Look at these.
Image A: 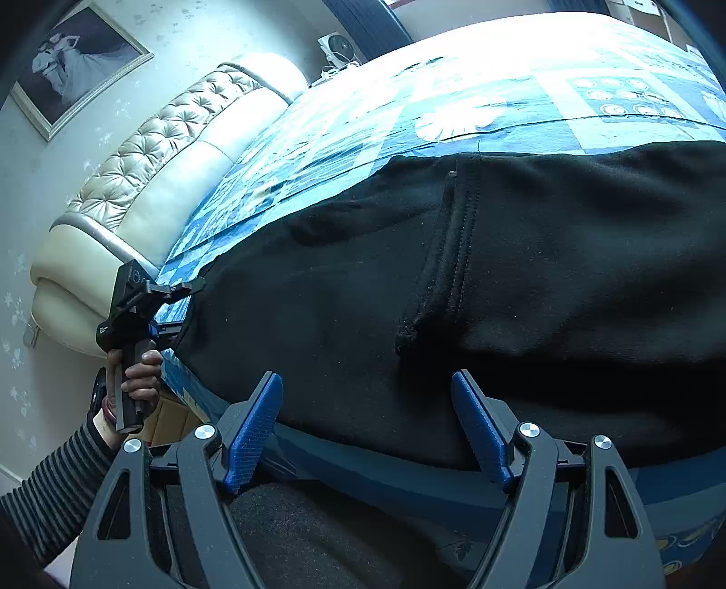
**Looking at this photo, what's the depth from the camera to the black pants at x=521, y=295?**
109 mm.

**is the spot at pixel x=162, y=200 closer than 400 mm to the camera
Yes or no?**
No

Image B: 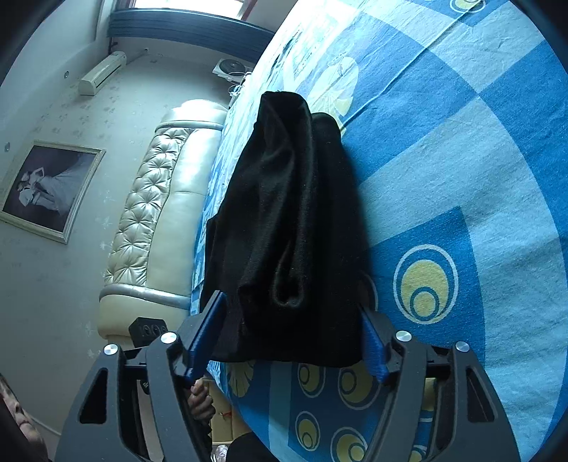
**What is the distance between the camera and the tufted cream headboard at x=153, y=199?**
It's roughly 1104 mm from the lens.

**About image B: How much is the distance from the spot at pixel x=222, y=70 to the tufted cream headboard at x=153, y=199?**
1957 mm

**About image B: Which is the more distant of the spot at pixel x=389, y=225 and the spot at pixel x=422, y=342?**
It's the spot at pixel x=389, y=225.

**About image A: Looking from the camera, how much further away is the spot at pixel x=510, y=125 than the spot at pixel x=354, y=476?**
Approximately 76 mm.

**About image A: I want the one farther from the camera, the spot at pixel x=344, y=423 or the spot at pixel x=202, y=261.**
The spot at pixel x=202, y=261 is further.

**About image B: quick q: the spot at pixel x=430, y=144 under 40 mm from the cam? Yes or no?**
No

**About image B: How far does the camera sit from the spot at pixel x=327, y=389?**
It's 116 mm away.

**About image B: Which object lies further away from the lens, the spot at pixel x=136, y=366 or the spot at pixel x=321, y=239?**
The spot at pixel x=321, y=239.

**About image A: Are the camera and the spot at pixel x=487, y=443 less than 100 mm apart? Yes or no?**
Yes

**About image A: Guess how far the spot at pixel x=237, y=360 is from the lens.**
It's roughly 208 mm from the lens.

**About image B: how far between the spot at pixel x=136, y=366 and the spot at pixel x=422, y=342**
Somewhere around 117 mm.

